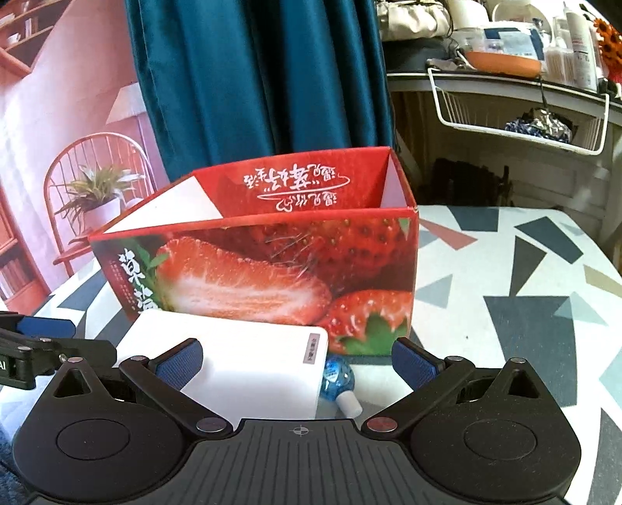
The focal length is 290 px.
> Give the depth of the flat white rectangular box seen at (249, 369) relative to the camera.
194mm
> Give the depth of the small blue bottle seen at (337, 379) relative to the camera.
201mm
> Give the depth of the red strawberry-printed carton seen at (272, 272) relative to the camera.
205mm
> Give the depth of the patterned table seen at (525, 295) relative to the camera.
243mm
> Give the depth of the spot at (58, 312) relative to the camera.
377mm
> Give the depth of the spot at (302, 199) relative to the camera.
400mm
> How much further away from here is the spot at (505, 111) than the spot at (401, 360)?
302mm
